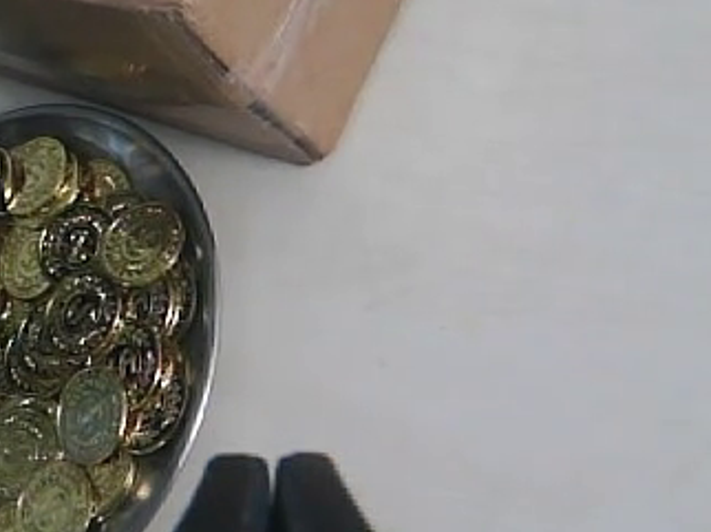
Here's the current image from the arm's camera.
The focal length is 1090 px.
**Tell me the distance from the viewpoint to the surface at (x=407, y=232). Use mm. Answer in JSON.**
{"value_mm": 362}

**Estimate depth: the surface at (x=588, y=431). Use mm. Answer in JSON.**
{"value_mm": 318}

**What's the spatial distance between the surface at (x=588, y=431) and the surface at (x=290, y=288)? Use mm. Answer in JSON.**
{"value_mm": 111}

**Guess how far the surface at (x=290, y=288) is from the lens. Use mm. Answer in JSON.**
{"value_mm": 373}

**Could you estimate how far the surface at (x=237, y=371) is from the camera? Use mm. Answer in JSON.**
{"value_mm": 370}

**I'd like the distance from the camera to the surface at (x=458, y=38). Use mm. Answer in JSON.**
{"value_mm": 379}

